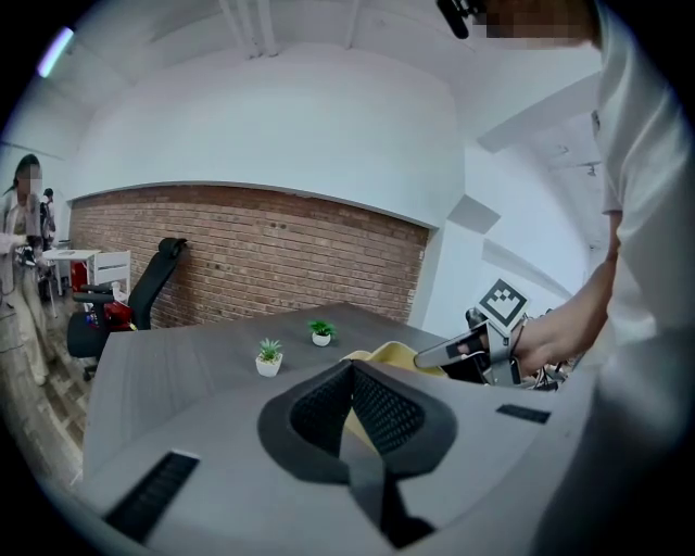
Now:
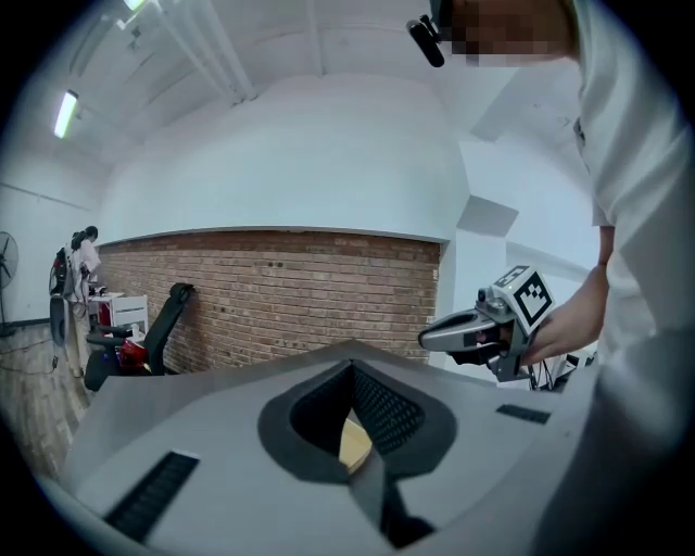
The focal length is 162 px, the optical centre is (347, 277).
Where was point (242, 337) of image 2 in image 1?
[237, 295]
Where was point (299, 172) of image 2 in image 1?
[315, 139]
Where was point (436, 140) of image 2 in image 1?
[444, 138]
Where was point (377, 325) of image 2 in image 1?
[367, 292]
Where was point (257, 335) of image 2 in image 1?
[253, 293]
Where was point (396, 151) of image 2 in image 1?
[408, 140]
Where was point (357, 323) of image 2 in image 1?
[351, 288]
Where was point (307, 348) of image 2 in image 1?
[302, 307]
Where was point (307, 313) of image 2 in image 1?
[306, 275]
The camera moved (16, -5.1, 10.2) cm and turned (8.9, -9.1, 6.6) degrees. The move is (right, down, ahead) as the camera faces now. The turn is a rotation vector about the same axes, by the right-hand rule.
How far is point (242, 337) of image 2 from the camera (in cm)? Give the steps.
Same point in image 1: (237, 295)
Lens distortion: too large to triangulate
Estimated depth ~ 104.1 cm
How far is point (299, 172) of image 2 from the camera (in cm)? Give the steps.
Same point in image 1: (315, 139)
Lens distortion: too large to triangulate
Estimated depth ~ 92.0 cm
